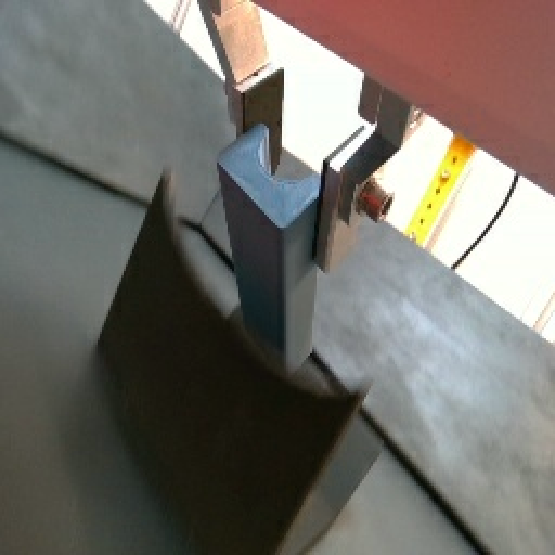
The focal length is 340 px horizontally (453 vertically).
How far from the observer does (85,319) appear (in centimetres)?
18.2

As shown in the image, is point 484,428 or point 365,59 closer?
point 365,59

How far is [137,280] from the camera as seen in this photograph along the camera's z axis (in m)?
0.16

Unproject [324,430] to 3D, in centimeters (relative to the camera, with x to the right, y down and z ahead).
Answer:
(1.6, 3.4, 10.4)

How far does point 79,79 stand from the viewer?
34.1 centimetres

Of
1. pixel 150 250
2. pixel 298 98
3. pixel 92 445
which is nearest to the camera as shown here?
pixel 92 445

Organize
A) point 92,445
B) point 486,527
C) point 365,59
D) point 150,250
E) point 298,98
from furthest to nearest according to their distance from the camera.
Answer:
point 298,98, point 486,527, point 150,250, point 92,445, point 365,59

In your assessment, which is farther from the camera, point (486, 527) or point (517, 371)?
point (517, 371)

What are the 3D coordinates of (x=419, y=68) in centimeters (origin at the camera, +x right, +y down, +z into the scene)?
(2.7, -2.9, 6.2)

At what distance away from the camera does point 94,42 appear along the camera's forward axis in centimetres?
36.0

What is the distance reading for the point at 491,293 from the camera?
0.47m

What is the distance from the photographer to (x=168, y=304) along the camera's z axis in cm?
14.8

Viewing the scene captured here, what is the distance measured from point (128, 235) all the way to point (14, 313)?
0.536ft

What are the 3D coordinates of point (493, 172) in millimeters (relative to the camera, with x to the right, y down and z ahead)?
(330, -120, 500)

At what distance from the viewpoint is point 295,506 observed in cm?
10.6

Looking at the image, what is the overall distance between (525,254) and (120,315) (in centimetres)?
51.3

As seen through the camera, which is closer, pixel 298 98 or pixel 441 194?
pixel 441 194

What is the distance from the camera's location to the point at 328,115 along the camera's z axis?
637 mm

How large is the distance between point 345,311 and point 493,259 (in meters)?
0.26

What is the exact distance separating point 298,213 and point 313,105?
0.60 metres

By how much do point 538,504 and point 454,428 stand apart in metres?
0.07

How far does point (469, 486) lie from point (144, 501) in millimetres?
271

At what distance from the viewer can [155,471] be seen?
0.453 ft
